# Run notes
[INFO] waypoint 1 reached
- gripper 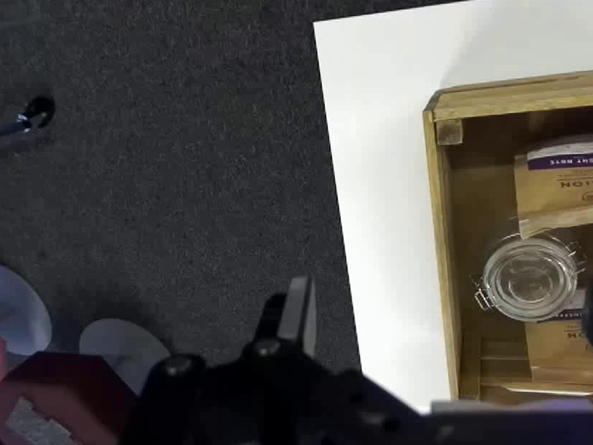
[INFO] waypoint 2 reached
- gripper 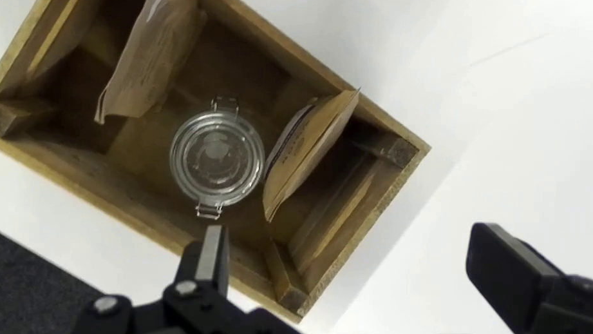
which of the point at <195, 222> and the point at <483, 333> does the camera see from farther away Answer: the point at <483, 333>
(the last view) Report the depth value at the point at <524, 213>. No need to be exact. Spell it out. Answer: sixty-three centimetres
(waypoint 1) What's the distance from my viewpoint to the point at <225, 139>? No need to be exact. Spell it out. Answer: one hundred fifty-three centimetres
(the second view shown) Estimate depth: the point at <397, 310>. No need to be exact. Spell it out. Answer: sixty-two centimetres
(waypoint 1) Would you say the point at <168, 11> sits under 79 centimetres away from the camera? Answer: no
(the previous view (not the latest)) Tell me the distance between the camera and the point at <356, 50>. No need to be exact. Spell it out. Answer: fifty-seven centimetres
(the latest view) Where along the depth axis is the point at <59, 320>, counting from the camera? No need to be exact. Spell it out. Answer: one hundred twenty-seven centimetres
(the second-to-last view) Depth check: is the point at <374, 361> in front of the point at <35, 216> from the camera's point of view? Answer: yes
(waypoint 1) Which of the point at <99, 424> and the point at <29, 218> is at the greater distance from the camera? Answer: the point at <29, 218>
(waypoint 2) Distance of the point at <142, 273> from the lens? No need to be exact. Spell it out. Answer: fifty-four centimetres
